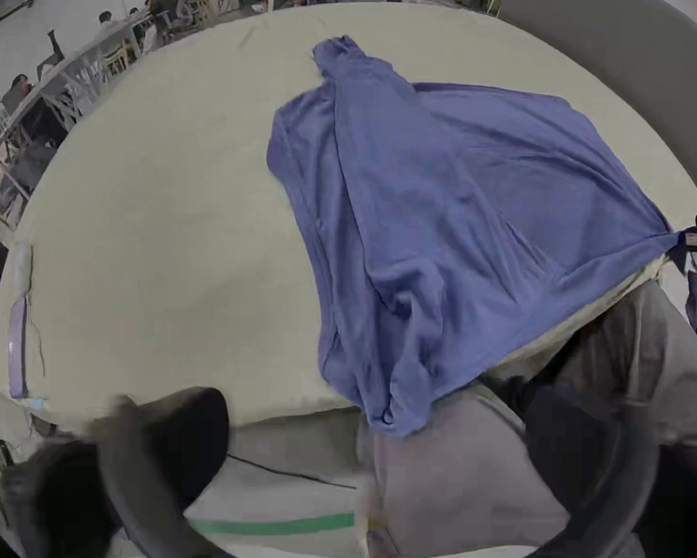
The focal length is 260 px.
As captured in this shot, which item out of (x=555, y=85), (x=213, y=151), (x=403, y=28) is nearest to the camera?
(x=213, y=151)

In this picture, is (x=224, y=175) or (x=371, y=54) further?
(x=371, y=54)

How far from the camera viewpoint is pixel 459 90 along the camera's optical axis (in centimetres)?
32.9

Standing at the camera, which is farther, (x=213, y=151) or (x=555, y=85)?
(x=555, y=85)

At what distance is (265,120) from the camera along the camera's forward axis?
0.308 metres

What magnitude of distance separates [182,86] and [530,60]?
0.934 meters

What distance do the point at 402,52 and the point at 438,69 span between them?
0.352 feet

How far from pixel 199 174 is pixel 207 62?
463 mm

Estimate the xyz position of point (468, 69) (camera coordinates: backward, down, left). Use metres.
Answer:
(-0.378, -0.423, -0.234)

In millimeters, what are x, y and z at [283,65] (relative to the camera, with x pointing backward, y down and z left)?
(-387, -406, 139)

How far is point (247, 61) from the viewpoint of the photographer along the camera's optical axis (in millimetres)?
418

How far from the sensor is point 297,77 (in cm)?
35.9

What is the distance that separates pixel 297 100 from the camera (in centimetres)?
32.4

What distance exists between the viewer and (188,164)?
0.294m

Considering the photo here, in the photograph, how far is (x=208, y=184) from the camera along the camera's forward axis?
30.0 centimetres

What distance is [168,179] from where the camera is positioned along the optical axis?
291mm

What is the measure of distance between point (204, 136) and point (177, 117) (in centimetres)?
12.9

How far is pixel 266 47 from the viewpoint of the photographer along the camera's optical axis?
1.485 ft

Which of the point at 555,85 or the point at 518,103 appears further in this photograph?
the point at 555,85

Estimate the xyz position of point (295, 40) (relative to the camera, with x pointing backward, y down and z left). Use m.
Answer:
(-0.462, -0.581, 0.151)

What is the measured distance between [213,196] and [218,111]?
0.527 ft

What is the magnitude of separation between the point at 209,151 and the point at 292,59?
0.978ft

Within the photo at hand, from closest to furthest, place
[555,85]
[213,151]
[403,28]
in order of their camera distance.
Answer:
1. [213,151]
2. [555,85]
3. [403,28]
